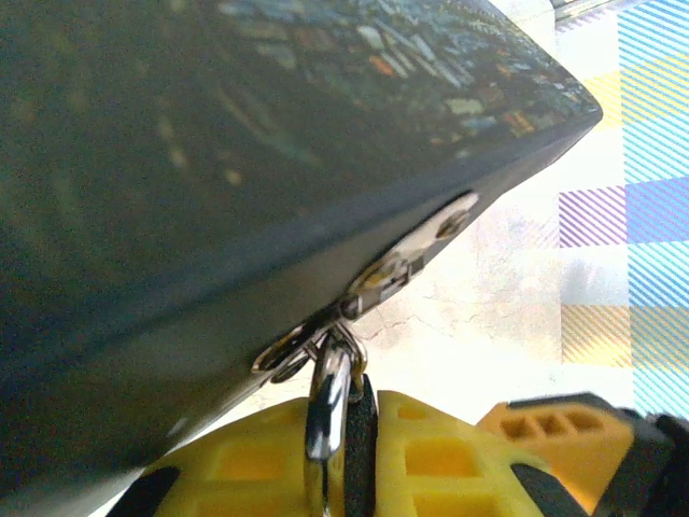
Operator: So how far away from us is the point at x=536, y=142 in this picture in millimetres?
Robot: roughly 74 mm
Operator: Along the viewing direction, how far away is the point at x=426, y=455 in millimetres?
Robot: roughly 69 mm
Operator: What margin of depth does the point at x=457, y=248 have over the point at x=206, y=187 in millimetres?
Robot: roughly 300 mm
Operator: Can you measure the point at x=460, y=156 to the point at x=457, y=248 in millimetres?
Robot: roughly 291 mm
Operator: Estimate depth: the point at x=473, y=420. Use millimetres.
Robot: roughly 352 mm
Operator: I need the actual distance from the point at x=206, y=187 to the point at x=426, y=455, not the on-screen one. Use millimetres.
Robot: roughly 55 mm
